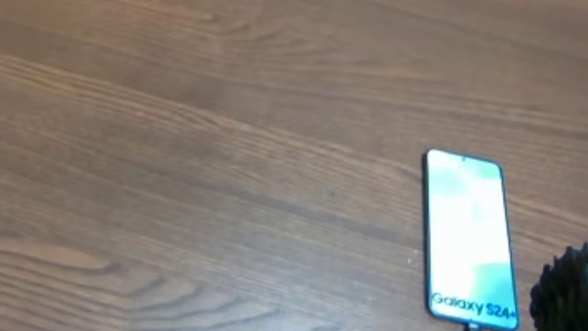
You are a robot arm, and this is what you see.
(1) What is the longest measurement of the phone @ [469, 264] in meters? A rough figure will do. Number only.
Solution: 0.15
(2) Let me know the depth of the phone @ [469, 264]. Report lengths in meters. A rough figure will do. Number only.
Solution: 0.48
